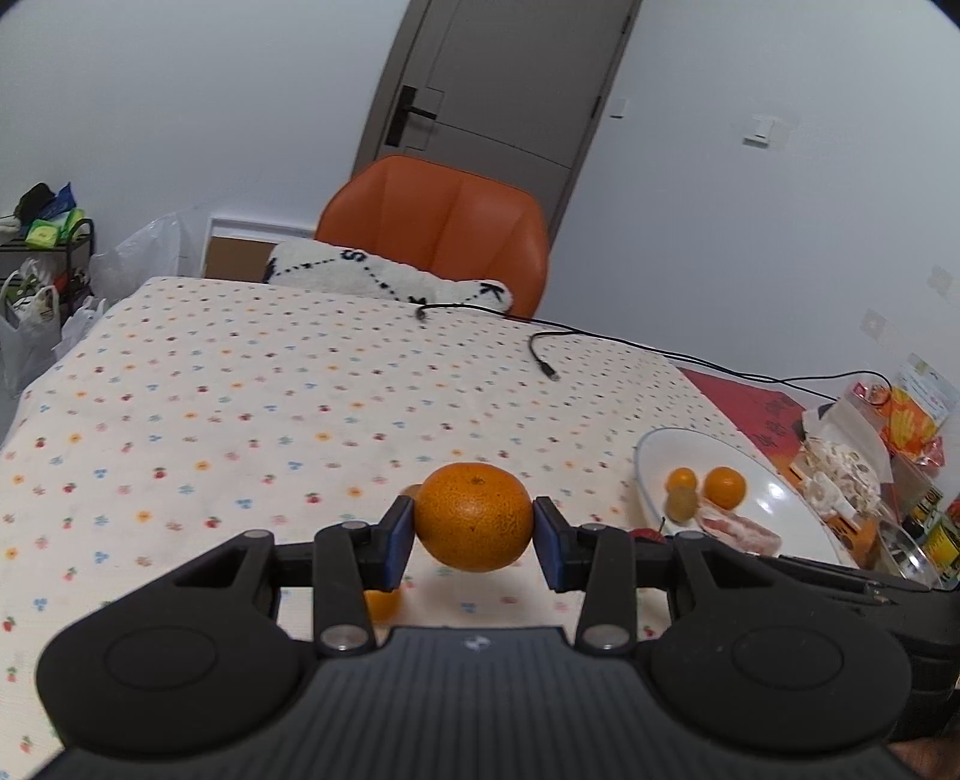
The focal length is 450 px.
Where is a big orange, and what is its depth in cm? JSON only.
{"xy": [471, 510], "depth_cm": 13.5}
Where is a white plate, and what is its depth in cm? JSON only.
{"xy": [771, 502], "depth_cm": 33.1}
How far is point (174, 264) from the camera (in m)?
1.152
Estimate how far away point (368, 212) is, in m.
0.837
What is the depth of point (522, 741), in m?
0.040
